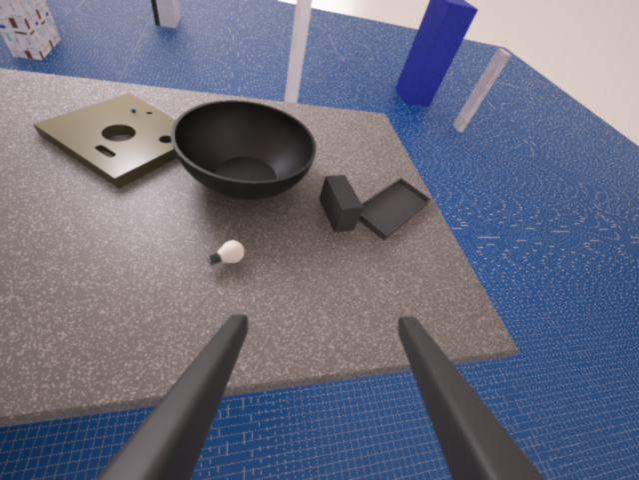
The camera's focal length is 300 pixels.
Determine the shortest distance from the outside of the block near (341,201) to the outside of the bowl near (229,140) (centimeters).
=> 3
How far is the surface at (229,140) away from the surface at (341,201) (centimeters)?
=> 23
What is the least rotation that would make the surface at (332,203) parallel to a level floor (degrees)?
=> 89
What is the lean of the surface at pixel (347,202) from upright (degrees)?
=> 90
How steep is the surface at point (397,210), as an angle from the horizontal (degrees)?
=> 0
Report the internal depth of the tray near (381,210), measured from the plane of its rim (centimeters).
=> 1
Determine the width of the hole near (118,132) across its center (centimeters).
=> 5
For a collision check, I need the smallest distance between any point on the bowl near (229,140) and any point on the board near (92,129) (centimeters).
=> 2
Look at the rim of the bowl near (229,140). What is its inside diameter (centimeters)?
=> 19
